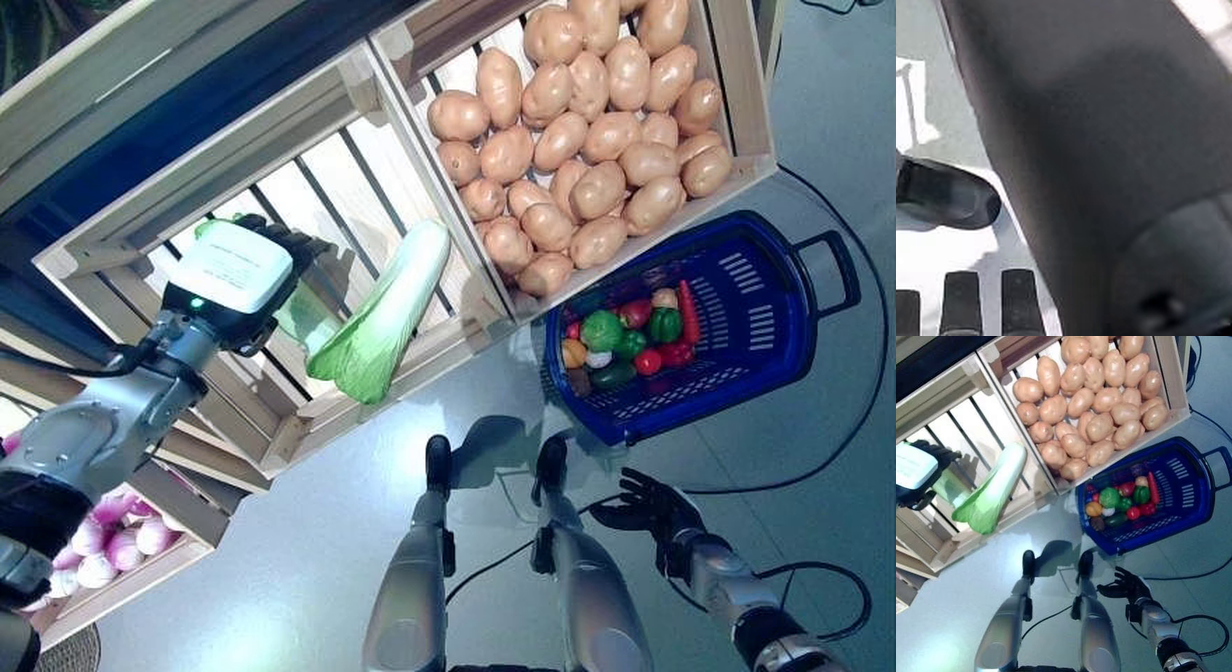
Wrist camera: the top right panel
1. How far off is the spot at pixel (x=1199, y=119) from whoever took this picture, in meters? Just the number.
0.062
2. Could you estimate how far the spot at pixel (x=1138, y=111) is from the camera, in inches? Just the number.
2.5
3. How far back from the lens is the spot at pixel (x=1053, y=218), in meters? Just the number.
0.064
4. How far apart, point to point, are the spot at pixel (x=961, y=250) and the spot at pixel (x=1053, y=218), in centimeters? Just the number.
50.3
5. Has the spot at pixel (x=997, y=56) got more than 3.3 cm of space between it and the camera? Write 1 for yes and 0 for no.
1
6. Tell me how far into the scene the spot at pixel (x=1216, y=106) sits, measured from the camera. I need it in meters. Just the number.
0.064
